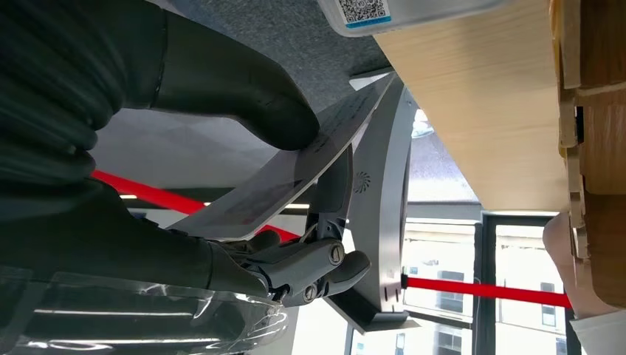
[INFO] point (x=295, y=222) depth value: 3.404 m
[INFO] point (x=283, y=61) depth: 1.442 m
[INFO] point (x=563, y=186) or point (x=551, y=85) in front: point (x=551, y=85)
[INFO] Euclidean point (x=551, y=85)–point (x=563, y=186): 0.237 m
[INFO] range point (x=295, y=222) to point (x=283, y=61): 2.198 m
